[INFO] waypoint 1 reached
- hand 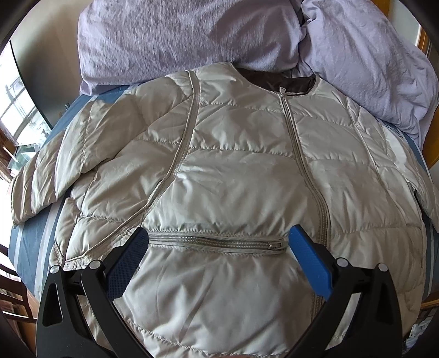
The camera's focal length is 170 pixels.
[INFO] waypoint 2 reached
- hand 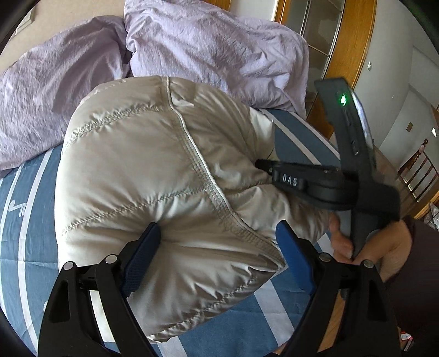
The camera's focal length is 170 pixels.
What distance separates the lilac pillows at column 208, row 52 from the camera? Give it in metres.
Looks like 0.327 m.

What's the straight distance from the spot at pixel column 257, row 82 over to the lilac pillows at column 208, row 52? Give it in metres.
roughly 0.189 m

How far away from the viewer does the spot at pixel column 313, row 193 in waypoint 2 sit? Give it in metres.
0.104 m.

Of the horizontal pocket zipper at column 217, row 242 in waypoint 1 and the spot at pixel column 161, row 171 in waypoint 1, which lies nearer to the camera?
The horizontal pocket zipper at column 217, row 242 in waypoint 1, it seems.

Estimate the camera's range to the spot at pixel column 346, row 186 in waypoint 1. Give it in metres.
Depth: 0.145 m.

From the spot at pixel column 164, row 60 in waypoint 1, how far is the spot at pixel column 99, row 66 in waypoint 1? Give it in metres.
It's about 0.195 m.

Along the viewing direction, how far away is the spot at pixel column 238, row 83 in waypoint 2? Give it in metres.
Maybe 0.421 m.

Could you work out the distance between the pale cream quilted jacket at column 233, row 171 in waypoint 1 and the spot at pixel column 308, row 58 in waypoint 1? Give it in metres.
I'd say 0.356 m.

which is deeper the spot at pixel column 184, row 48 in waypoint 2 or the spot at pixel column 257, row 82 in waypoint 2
The spot at pixel column 257, row 82 in waypoint 2 is deeper.

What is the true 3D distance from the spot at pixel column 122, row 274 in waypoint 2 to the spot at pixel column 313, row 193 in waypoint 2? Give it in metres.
Around 0.125 m, point to point.

